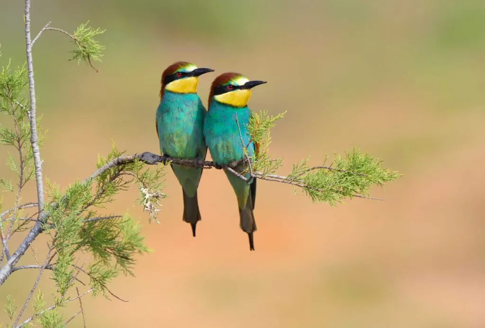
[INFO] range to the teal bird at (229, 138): 1.3 metres
